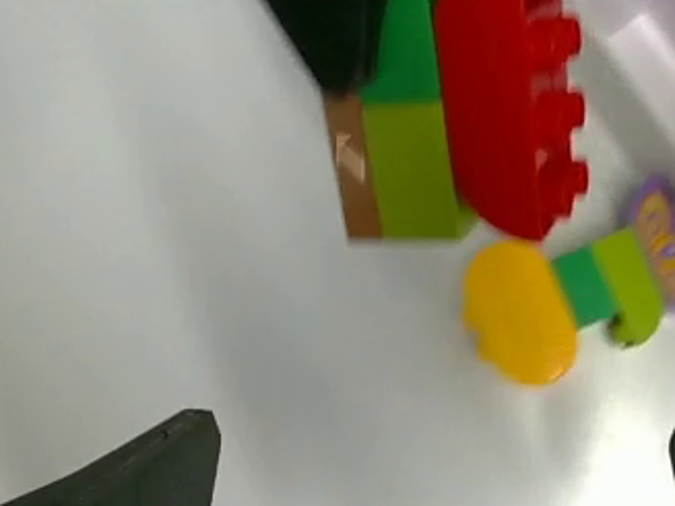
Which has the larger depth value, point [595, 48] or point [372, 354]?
Point [372, 354]
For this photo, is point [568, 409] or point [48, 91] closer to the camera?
Point [568, 409]
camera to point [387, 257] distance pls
376 mm
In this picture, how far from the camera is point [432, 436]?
360 mm
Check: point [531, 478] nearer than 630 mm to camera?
Yes
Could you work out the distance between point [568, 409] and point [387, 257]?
108 mm
